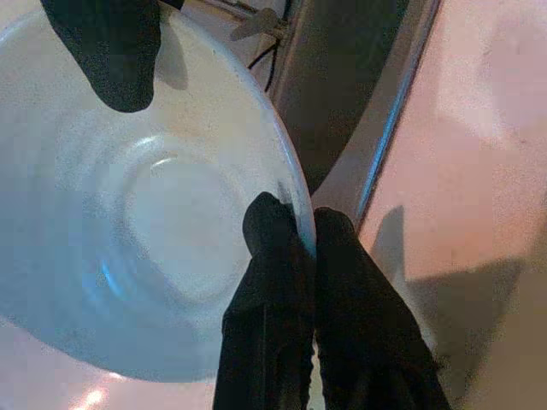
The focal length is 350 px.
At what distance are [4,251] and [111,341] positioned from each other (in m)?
0.060

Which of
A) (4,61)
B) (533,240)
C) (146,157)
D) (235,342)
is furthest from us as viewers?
(146,157)

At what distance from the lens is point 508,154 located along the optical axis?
9.4 centimetres

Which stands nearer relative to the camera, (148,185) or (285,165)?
(285,165)

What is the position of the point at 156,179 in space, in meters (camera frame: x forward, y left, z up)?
(0.146, 0.050, 0.012)

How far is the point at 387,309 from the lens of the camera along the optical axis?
65 mm

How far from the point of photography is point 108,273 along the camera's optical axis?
0.514ft

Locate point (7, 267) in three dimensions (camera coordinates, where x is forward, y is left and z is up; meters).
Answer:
(0.148, 0.116, -0.026)

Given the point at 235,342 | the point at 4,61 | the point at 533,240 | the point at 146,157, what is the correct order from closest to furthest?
the point at 235,342
the point at 533,240
the point at 4,61
the point at 146,157

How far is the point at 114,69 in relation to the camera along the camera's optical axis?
0.092 metres

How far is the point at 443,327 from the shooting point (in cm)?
10.4

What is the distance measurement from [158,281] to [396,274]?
0.325 ft

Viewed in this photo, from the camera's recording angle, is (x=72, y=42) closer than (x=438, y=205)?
Yes

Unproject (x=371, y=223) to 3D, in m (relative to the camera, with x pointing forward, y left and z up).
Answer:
(0.145, -0.040, -0.007)

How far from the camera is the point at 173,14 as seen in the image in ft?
0.283

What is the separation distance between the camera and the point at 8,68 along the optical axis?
0.368ft

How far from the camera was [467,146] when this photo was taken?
10.7 cm

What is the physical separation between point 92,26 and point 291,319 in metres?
0.082

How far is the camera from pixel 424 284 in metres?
0.114

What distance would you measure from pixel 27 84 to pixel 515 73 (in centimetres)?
15.6

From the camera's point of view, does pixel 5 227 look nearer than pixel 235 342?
No

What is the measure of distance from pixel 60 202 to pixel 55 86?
5.3 centimetres

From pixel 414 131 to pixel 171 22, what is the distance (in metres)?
0.092
